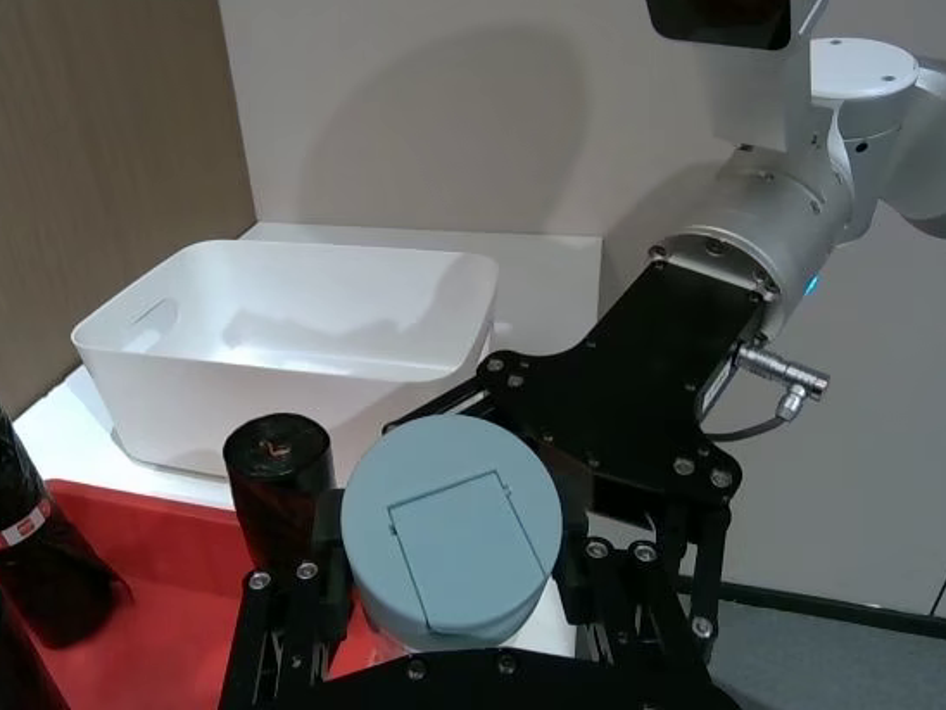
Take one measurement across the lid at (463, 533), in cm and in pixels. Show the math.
Real size ≈ 5.0 cm
Opposite edges: (342, 533), (560, 533)
Size in pixels = 560 - 342 = 218 px
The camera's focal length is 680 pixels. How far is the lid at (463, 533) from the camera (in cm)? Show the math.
Depth = focal length · real size / size in pixels = 680 · 5.0 / 218 = 15.6 cm
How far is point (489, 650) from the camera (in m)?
0.128
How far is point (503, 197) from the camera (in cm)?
90.0
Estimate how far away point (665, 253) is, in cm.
26.1
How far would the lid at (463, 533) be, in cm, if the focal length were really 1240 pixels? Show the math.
Depth = focal length · real size / size in pixels = 1240 · 5.0 / 218 = 28.4 cm
